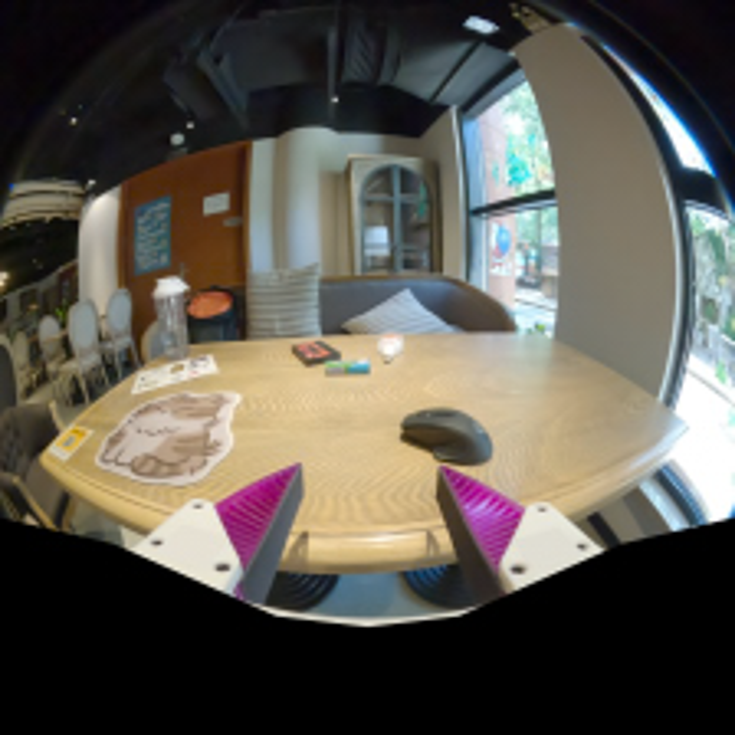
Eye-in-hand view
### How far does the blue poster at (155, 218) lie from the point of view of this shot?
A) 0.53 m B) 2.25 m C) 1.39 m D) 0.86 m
B)

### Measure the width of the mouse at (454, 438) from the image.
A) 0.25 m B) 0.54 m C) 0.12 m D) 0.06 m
D)

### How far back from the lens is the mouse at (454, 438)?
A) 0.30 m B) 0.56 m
A)

